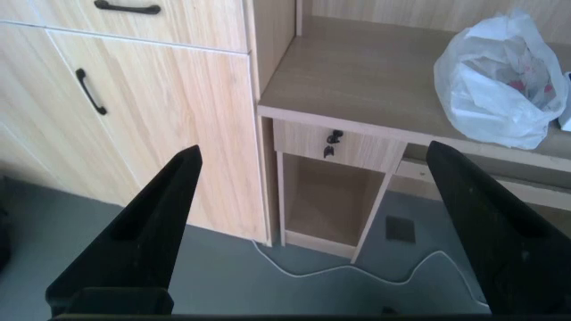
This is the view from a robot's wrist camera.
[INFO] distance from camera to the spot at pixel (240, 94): 0.56 metres
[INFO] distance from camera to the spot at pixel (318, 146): 0.62 metres
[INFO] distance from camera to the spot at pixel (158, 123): 0.68 metres
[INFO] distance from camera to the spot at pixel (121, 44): 0.54 metres
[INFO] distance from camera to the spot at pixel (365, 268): 1.01 metres
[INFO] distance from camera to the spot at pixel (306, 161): 1.16 metres
